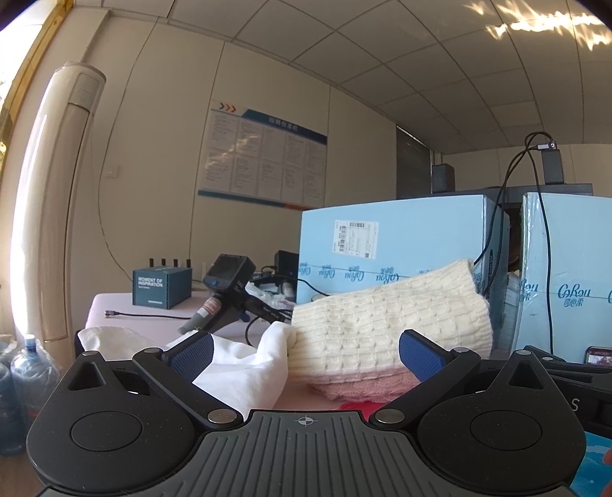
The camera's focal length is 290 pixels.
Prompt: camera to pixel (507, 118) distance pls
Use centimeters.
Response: 242.6 cm.

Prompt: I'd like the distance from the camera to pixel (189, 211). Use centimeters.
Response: 185.8 cm.

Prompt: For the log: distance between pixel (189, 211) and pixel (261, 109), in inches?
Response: 41.6 in.

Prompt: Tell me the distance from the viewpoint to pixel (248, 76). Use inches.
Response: 78.7 in.

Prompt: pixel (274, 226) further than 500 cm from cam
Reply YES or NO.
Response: NO.

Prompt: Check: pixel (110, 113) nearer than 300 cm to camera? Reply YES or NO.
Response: YES.

